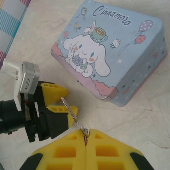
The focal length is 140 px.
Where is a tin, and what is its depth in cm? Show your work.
Pixel: (113, 53)
Edge pixels: (80, 82), (138, 13)
Span in pixels = √((138 − 80)² + (82 − 13)²) = 90 px
Physical span ≈ 12.9 cm
Distance from the camera = focal length × physical span / span in pixels = 140 × 12.9 / 90 = 20.1 cm
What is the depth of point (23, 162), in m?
0.348
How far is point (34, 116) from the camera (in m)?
0.238
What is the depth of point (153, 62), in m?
0.207
